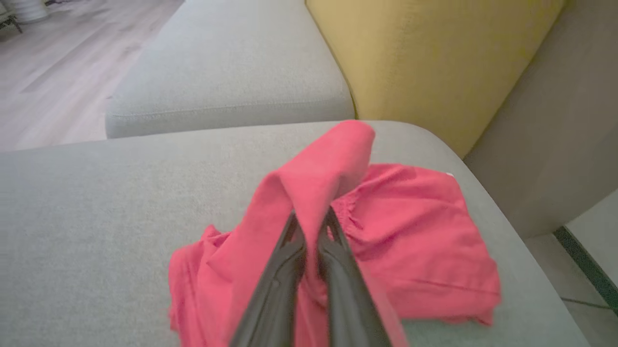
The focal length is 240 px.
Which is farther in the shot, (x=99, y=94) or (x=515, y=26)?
(x=99, y=94)

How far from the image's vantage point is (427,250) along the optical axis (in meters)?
0.200

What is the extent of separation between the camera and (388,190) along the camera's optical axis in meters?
0.245

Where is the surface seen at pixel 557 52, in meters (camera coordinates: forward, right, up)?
(0.381, 0.427, 0.241)

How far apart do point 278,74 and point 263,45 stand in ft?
0.517

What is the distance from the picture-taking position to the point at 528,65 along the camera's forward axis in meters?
0.433

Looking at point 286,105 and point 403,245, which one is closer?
point 403,245

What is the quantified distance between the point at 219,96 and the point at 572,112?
2.134 feet

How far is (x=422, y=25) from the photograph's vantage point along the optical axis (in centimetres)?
36.8

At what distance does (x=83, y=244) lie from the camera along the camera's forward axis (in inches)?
8.97

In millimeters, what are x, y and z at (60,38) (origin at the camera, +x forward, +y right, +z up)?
(1734, -1963, 1219)

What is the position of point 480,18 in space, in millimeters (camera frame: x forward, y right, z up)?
(358, 269, 275)

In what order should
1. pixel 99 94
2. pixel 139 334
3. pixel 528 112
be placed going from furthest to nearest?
1. pixel 99 94
2. pixel 528 112
3. pixel 139 334

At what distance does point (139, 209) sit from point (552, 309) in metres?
0.433

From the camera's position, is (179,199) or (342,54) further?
(342,54)

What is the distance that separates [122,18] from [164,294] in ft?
9.417

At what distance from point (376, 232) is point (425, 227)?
0.166ft

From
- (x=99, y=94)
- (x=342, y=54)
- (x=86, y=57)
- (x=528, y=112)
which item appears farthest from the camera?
(x=86, y=57)

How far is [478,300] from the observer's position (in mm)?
184

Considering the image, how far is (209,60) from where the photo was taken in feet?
1.796

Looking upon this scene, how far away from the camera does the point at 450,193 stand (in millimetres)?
252

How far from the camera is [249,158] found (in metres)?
0.320

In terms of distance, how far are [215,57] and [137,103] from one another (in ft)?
0.675
